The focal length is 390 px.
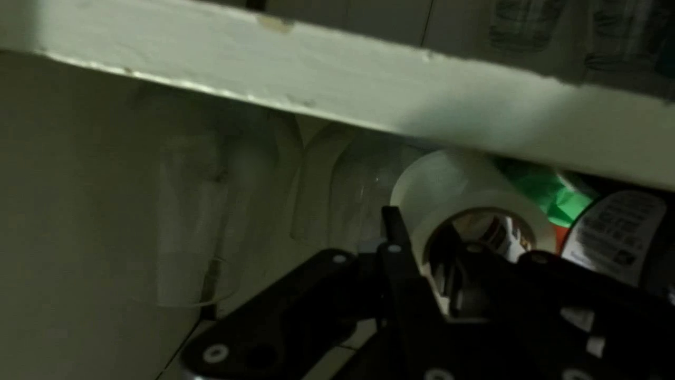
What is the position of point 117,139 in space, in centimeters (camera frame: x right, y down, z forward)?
(-10.1, -2.4, 17.6)

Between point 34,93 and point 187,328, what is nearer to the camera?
point 34,93

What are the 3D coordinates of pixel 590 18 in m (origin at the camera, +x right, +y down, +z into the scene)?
(0.223, -0.155, 0.345)

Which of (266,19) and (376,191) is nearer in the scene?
(266,19)

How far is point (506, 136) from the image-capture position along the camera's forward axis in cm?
9.8

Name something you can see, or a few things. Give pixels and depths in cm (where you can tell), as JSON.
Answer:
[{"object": "white tissue roll", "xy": [461, 182], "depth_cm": 14.7}, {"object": "green packet", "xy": [559, 196]}, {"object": "labelled container", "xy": [615, 235], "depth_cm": 13.0}]

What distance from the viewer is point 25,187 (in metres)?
0.13

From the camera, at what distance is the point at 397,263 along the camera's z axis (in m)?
0.12

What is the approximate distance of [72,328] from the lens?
0.18m

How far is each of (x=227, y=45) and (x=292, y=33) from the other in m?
0.02

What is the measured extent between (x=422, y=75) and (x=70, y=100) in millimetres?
128

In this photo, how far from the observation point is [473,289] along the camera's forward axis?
10.8 cm

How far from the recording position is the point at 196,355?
0.08 m

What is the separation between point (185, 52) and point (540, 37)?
13.92 inches

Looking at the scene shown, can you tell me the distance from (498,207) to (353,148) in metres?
0.11

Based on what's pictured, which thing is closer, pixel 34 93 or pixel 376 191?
pixel 34 93

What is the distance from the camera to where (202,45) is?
0.306ft

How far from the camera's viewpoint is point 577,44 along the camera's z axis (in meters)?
0.36
